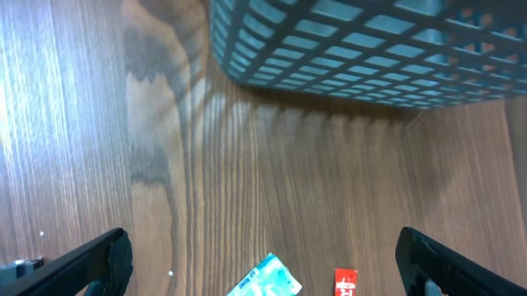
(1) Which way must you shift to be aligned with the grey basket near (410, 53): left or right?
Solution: right
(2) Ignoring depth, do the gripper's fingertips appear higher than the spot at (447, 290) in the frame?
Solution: yes
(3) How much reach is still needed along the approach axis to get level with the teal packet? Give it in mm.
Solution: ~140 millimeters
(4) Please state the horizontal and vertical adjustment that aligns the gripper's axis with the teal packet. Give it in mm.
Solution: right: 7 millimeters, down: 203 millimeters
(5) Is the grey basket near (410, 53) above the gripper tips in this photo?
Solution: yes
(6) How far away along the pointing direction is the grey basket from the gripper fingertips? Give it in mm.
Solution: ~132 millimeters
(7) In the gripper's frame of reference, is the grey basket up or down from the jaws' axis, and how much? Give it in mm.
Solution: up: 49 millimeters
